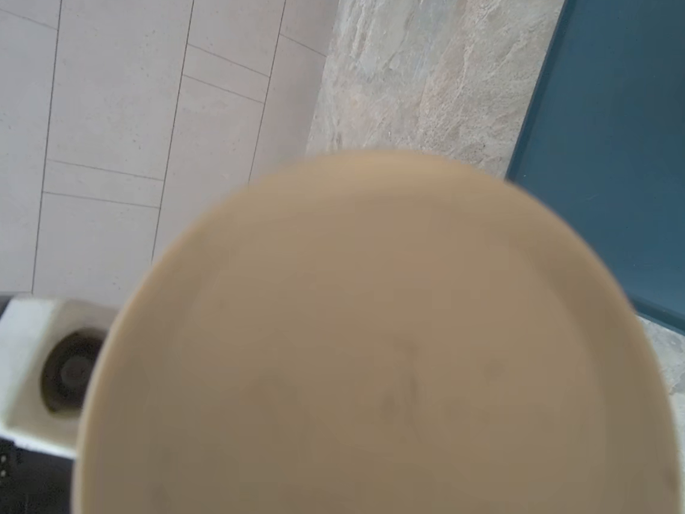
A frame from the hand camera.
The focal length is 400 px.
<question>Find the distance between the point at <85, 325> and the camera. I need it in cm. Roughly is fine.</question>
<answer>The camera is 12 cm from the point at <85, 325>.</answer>
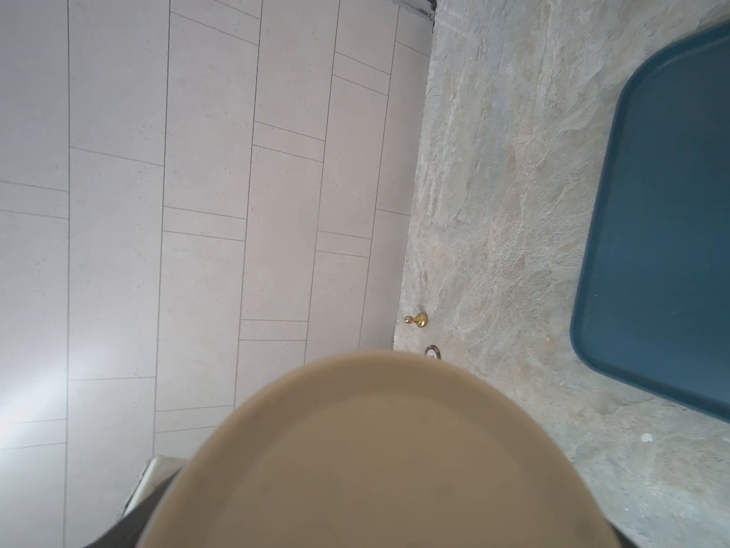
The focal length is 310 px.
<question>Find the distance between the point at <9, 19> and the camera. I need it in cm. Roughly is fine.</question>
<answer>The camera is 43 cm from the point at <9, 19>.</answer>
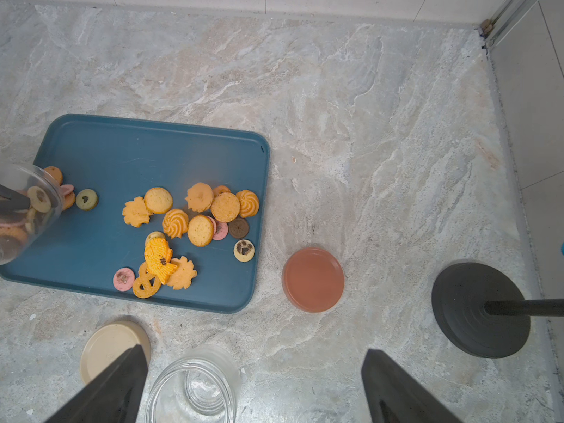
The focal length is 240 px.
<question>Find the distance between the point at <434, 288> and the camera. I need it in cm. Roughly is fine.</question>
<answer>The camera is 35 cm from the point at <434, 288>.</answer>
